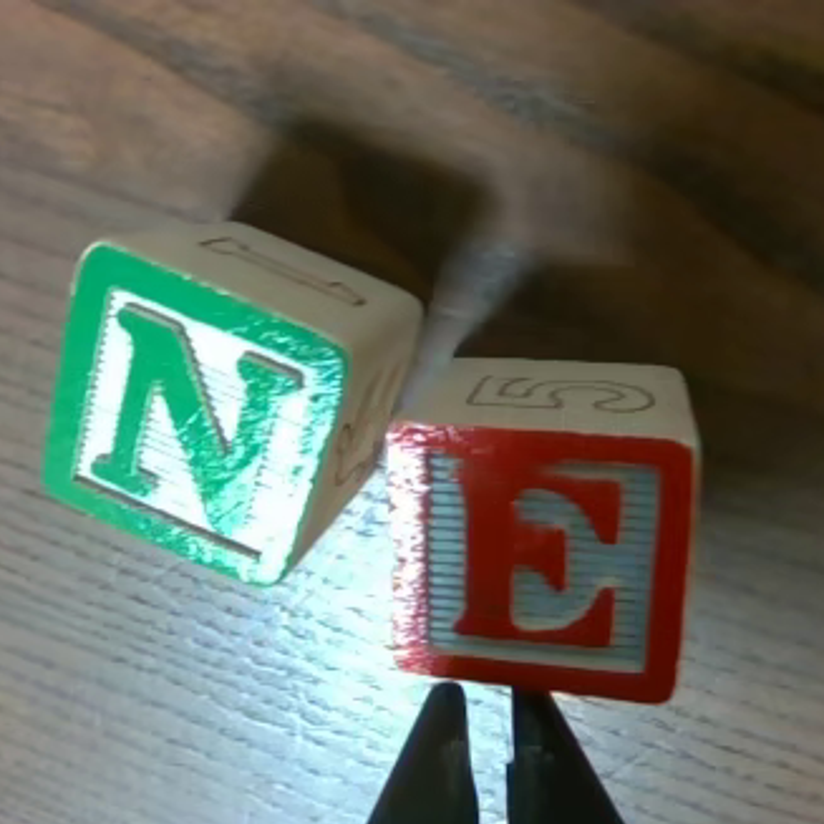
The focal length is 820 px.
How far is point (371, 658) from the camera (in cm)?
12.5
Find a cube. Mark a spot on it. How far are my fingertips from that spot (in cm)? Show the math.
Where the fingertips would meet: pixel (464, 749), depth ≈ 9.5 cm
Cube: pixel (235, 361), depth ≈ 8.1 cm
Forward = object depth - fingertip depth = 8.1 - 9.5 = -1.4 cm
Right of the fingertips ≈ -2.3 cm
Down from the fingertips ≈ -4.3 cm
Total distance = sqrt(forward^2 + right^2 + down^2) = sqrt((-1.4)^2 + (-2.3)^2 + (-4.3)^2) = 5.1 cm
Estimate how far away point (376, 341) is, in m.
0.09
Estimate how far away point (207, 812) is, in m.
0.14
